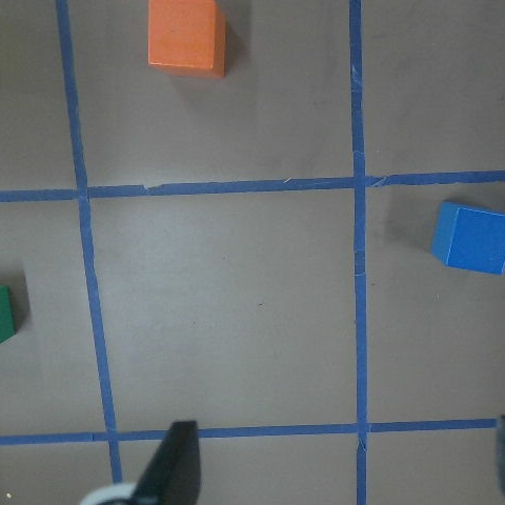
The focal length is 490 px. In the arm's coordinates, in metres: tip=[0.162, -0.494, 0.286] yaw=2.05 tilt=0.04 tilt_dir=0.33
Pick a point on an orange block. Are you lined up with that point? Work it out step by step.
Orange block: at (185, 26)
Going straight down, the gripper lands at: (324, 272)
Gap right in the picture ≈ -0.103 m
Gap up in the picture ≈ 0.198 m
Picture right, in the arm's axes = (cos(yaw), sin(yaw)) = (cos(2.05), sin(2.05)) = (-0.461, 0.887)
Picture up, in the arm's axes = (-sin(yaw), cos(yaw)) = (-0.887, -0.461)
Move = gap right · picture right + gap up · picture up = -0.103 · (-0.461, 0.887) + 0.198 · (-0.887, -0.461) = (-0.128, -0.183) m
New position = tip + move = (0.162, -0.494) + (-0.128, -0.183) = (0.034, -0.677) m
Length of the move = √((-0.128)² + (-0.183)²) = 0.223 m
Lined up (within 0.02 m)? 0.223 ≥ 0.02, so no
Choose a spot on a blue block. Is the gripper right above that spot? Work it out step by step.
Blue block: at (472, 237)
Going straight down, the gripper lands at: (324, 272)
Gap right in the picture ≈ 0.117 m
Gap up in the picture ≈ 0.037 m
Picture right, in the arm's axes = (cos(yaw), sin(yaw)) = (cos(2.05), sin(2.05)) = (-0.461, 0.887)
Picture up, in the arm's axes = (-sin(yaw), cos(yaw)) = (-0.887, -0.461)
Move = gap right · picture right + gap up · picture up = 0.117 · (-0.461, 0.887) + 0.037 · (-0.887, -0.461) = (-0.087, 0.087) m
New position = tip + move = (0.162, -0.494) + (-0.087, 0.087) = (0.075, -0.407) m
Length of the move = √((-0.087)² + 0.087²) = 0.123 m
Lined up (within 0.02 m)? 0.123 ≥ 0.02, so no
